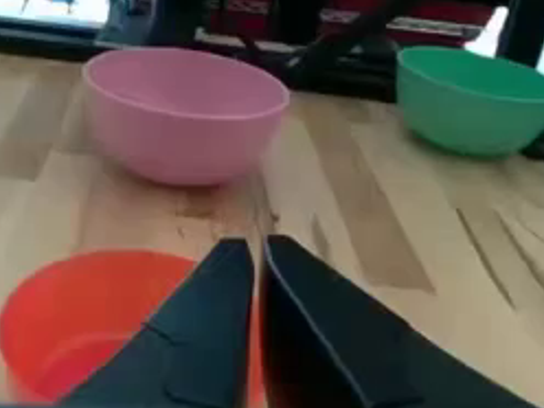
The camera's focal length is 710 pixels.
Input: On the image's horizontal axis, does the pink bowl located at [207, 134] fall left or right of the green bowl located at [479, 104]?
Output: Left.
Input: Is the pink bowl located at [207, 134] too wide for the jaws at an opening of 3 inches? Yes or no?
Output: Yes.
